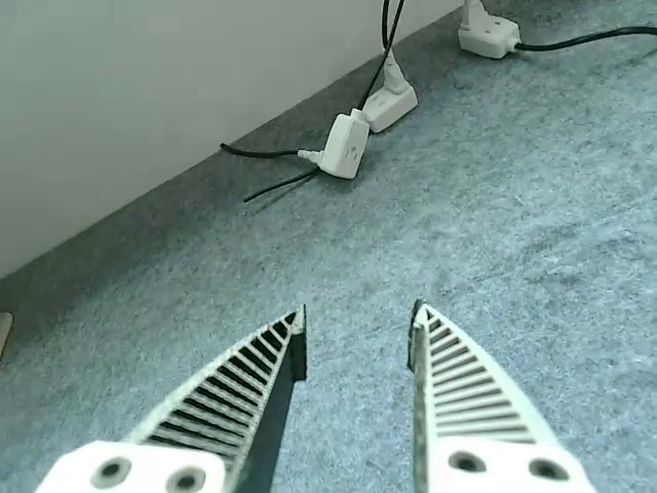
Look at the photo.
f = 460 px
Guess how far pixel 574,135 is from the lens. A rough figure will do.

39 centimetres

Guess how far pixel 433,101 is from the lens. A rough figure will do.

50 centimetres

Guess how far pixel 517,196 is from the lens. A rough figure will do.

38 centimetres

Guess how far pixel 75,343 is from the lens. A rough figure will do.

53 centimetres

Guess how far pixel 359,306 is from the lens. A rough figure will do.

38 centimetres

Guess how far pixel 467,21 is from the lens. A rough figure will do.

50 centimetres

